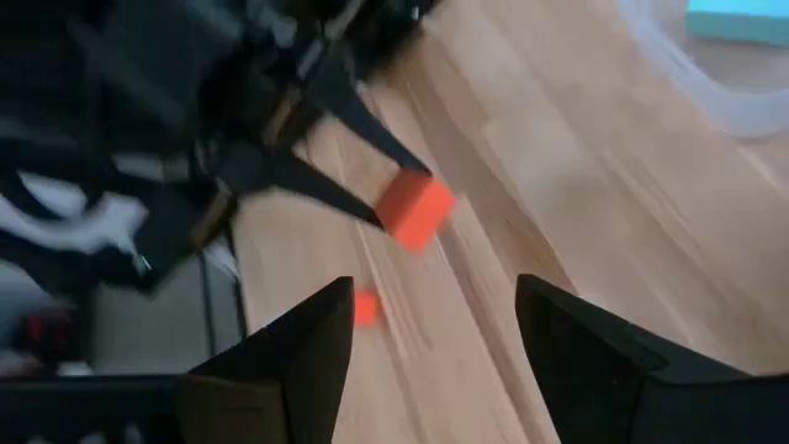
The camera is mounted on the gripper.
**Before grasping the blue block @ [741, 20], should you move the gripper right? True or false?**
True

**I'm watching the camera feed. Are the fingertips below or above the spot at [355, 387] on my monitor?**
Above

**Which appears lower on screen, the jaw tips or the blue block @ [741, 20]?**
The jaw tips

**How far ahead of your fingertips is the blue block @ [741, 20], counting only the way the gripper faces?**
17.9 centimeters

